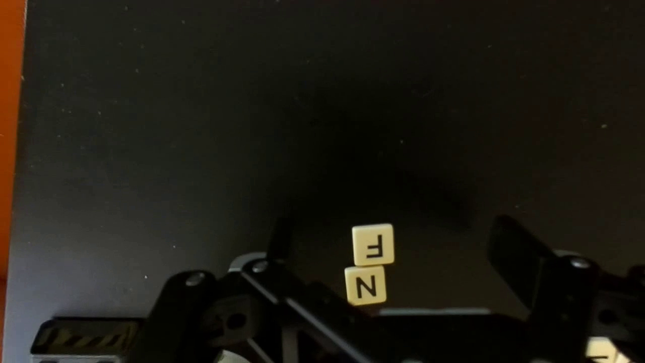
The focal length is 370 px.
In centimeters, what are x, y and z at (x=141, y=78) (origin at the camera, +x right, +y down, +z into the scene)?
(-7.9, -4.5, 15.9)

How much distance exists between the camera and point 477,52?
6.31 inches

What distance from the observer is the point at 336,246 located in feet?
0.582

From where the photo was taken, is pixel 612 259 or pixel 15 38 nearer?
pixel 15 38

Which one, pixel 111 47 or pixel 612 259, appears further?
pixel 612 259

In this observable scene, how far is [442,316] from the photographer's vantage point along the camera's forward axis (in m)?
0.095

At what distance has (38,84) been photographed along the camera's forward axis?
158mm

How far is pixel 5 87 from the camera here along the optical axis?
161 mm

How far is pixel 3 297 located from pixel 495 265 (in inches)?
9.22

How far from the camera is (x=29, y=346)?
18.4 centimetres

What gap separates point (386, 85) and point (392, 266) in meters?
0.086

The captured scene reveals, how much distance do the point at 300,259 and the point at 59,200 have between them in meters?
0.114

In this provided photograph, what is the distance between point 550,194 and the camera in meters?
0.175

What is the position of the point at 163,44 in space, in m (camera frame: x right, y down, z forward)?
(-0.068, -0.059, 0.156)

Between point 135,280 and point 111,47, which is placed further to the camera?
point 135,280

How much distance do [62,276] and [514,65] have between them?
23.0 cm

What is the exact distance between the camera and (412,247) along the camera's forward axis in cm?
17.9

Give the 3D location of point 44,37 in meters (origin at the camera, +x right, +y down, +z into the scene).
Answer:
(-0.116, -0.061, 0.154)

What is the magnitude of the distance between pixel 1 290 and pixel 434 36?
23.9 cm

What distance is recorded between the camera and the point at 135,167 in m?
0.167

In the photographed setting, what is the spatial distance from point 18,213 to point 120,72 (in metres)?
0.082
